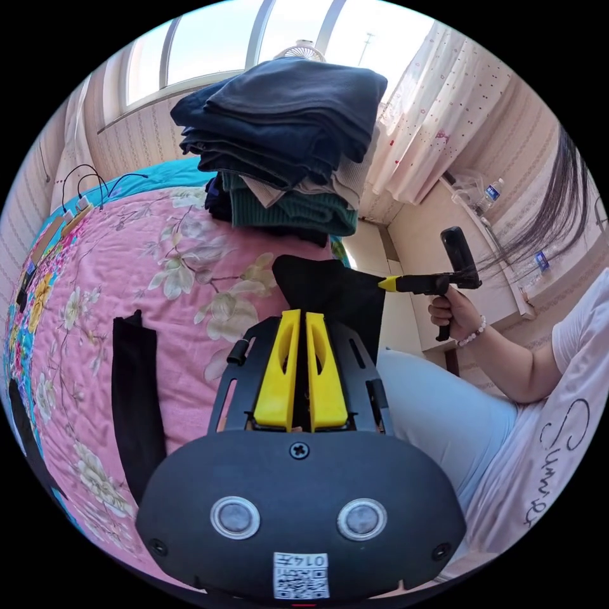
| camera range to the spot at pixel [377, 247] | 55.2 in. |
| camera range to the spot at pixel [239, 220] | 12.2 in. |
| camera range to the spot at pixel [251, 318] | 11.1 in. |
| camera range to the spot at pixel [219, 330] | 10.4 in. |
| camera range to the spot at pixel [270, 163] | 7.6 in. |
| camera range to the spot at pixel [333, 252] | 15.6 in. |
